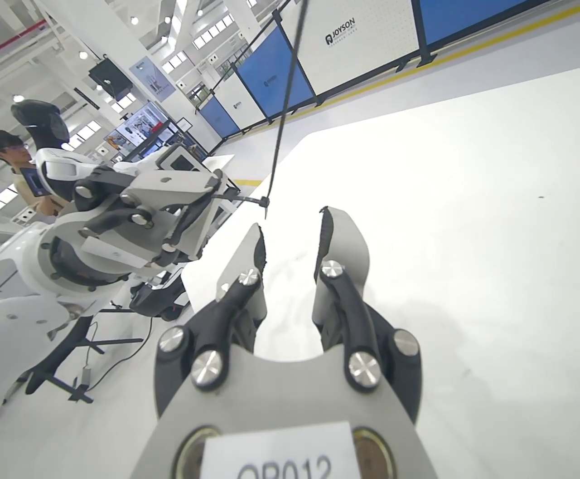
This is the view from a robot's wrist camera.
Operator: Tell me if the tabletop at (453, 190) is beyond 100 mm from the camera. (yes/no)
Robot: yes
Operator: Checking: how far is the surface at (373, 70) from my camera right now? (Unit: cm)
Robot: about 214.8 cm
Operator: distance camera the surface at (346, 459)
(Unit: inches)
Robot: about 1.7 in
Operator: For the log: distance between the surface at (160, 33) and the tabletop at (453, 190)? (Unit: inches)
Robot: about 265.8 in
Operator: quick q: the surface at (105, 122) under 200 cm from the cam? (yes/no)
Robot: no
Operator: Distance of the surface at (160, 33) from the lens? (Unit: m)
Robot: about 4.461 m
